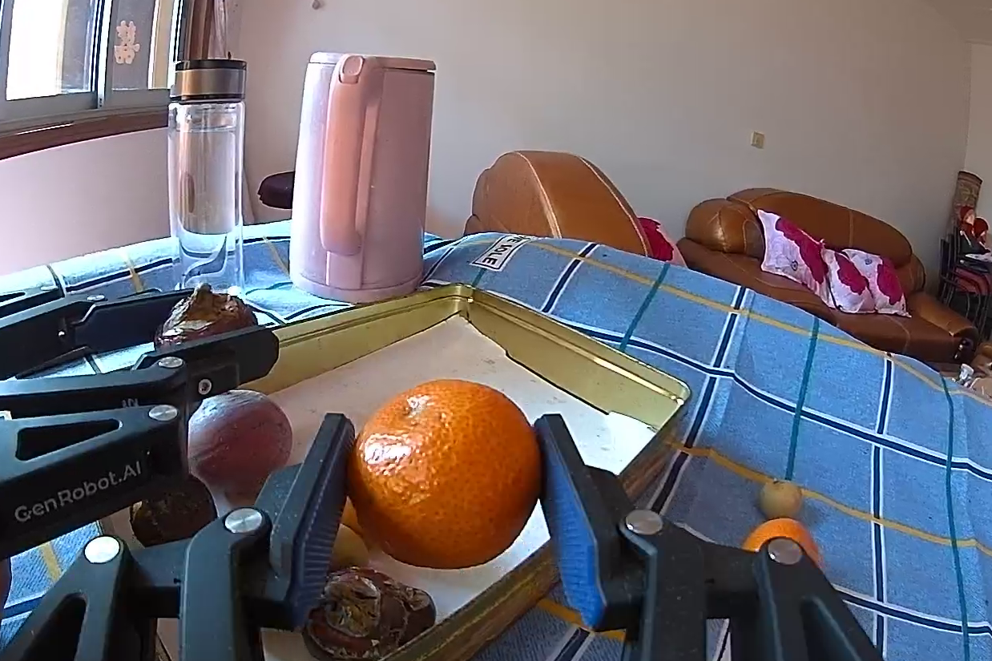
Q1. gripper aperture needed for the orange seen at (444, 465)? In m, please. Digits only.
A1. 0.041

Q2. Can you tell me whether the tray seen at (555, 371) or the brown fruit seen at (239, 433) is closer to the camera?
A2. brown fruit

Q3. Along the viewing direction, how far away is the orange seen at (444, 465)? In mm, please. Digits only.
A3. 94

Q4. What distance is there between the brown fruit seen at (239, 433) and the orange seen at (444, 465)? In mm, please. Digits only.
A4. 136

